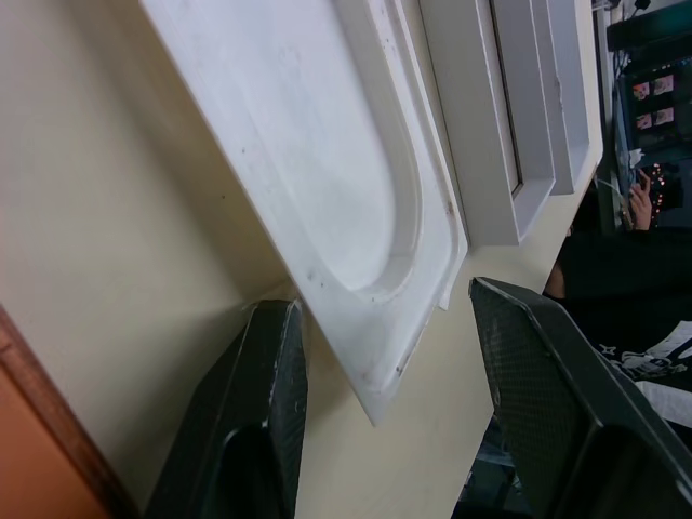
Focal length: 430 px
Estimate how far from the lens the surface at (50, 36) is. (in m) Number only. 0.063
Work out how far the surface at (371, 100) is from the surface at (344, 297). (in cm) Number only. 6.6
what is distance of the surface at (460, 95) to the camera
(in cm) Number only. 17.2
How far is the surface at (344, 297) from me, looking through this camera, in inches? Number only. 3.8
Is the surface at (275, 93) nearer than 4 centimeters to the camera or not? No.
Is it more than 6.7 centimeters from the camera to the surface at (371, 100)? Yes.
